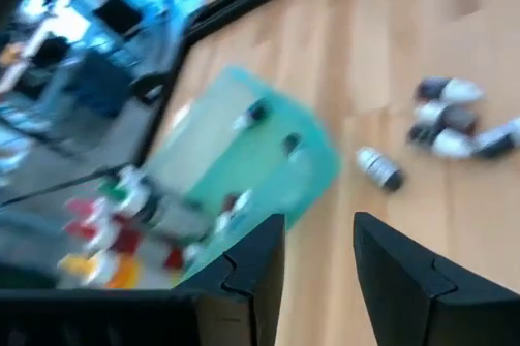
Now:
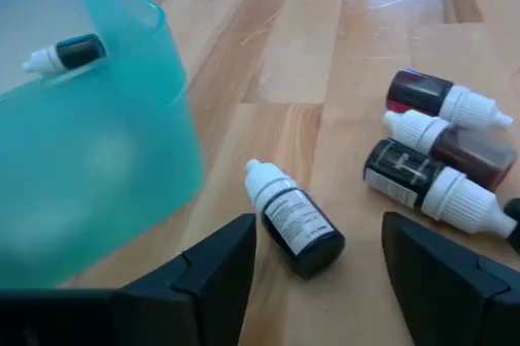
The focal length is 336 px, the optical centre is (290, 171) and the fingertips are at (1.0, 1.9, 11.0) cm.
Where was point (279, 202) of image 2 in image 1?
[373, 167]
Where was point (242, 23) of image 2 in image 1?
[331, 61]
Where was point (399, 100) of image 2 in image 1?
[424, 97]
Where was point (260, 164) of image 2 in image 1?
[363, 151]
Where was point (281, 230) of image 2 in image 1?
[374, 179]
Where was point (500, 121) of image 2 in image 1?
[471, 98]
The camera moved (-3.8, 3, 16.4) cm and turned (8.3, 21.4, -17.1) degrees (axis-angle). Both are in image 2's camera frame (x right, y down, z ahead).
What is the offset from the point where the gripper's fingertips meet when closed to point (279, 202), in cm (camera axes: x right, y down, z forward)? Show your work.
Match in image 1: (373, 167)
Lens distortion: small
Without the rotation = (373, 167) rotated by (-8.3, -21.4, 17.1) degrees = (238, 221)
Parallax in x = 238 - 279 = -41 px
Pixels from centre = 238 - 290 = -52 px
Depth = (focal length * move right - pixels from centre * move ahead) / parallax = (336 * (-3.8) - (-52) * 16.4) / (-41) = (-1276.8 - (-852.8)) / (-41) = -424 / (-41) = 10.3 cm
Right of the camera = (x - centre x) * depth / focal length = (279 - 290) * 10.3 / 336 = -0.3 cm
Down from the camera = (y - centre y) * depth / focal length = (202 - 171) * 10.3 / 336 = 1.0 cm
From the fingertips = (right, down, depth) - fingertips = (-0.3, 1.0, 10.3) - (1.0, 1.9, 11.0) = (-1.3, -0.9, -0.7) cm
Would the fingertips close on that exact spot? maybe
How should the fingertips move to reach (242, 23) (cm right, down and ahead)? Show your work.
Match in image 1: (331, 61)
Lens distortion: small
Without the rotation = (331, 61) rotated by (-8.3, -21.4, 17.1) degrees = (229, 110)
Parallax in y = 110 - 23 = 87 px
Pixels from centre = 110 - 171 = -61 px
Depth = (focal length * move down - pixels from centre * move ahead) / parallax = (336 * 3 - (-61) * 16.4) / 87 = (1008 - (-1000.4)) / 87 = 2008.4 / 87 = 23.1 cm
Right of the camera = (x - centre x) * depth / focal length = (242 - 290) * 23.1 / 336 = -3.3 cm
Down from the camera = (y - centre y) * depth / focal length = (23 - 171) * 23.1 / 336 = -10.2 cm
From the fingertips = (right, down, depth) - fingertips = (-3.3, -10.2, 23.1) - (1.0, 1.9, 11.0) = (-4.3, -12.1, 12.1) cm
Would the fingertips close on that exact spot? no
